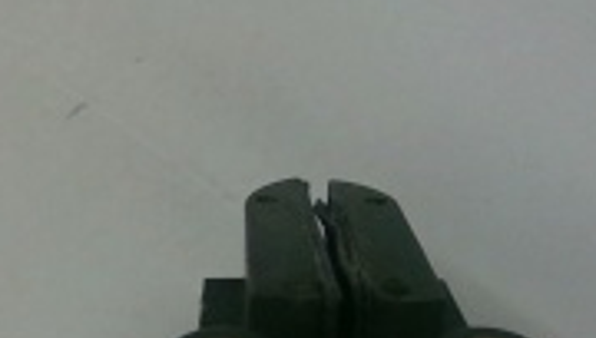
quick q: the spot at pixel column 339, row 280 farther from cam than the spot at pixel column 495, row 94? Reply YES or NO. NO
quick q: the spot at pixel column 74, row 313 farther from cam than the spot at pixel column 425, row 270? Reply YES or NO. YES
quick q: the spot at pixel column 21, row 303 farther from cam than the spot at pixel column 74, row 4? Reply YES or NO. NO
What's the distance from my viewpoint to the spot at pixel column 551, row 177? 154mm
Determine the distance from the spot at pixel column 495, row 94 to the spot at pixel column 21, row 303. 111mm
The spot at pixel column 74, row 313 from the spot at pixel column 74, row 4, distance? 81mm
